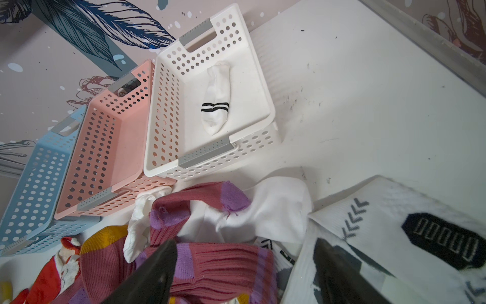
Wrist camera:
In the left-right direction, the maroon sock at (218, 265) is displaced from the claw by 1.2 inches to the left.
Along where the gripper points, the separation between its tips and the maroon sock at (218, 265) is 2.3 inches.
